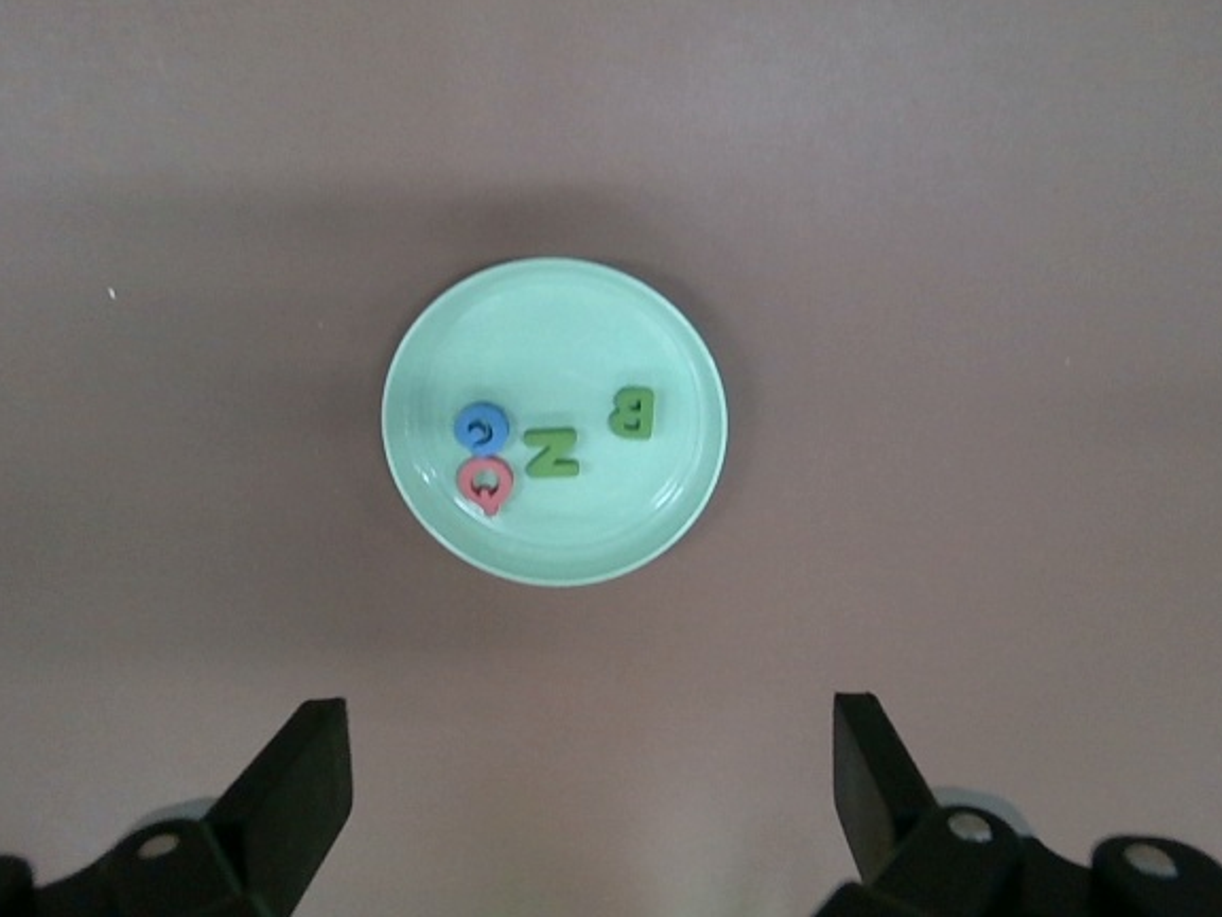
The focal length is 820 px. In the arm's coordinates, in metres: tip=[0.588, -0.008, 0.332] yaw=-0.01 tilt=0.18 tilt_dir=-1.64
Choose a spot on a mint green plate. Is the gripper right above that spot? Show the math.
Mint green plate: at (559, 342)
Where the gripper would land: (626, 351)
Offset right in the image ≈ -0.039 m
Offset up in the image ≈ 0.006 m
Image right, in the arm's axes = (cos(yaw), sin(yaw)) = (cos(-0.01), sin(-0.01)) = (1.000, -0.010)
Image up, in the arm's axes = (-sin(yaw), cos(yaw)) = (0.010, 1.000)
Move = offset right × image right + offset up × image up = -0.039 × (1.000, -0.010) + 0.006 × (0.010, 1.000) = (-0.039, 0.006) m
Target = tip + move = (0.588, -0.008) + (-0.039, 0.006) = (0.549, -0.002) m
Distance to move = √((-0.039)² + 0.006²) = 0.039 m
Lined up (within 0.02 m)? 0.039 ≥ 0.02, so no
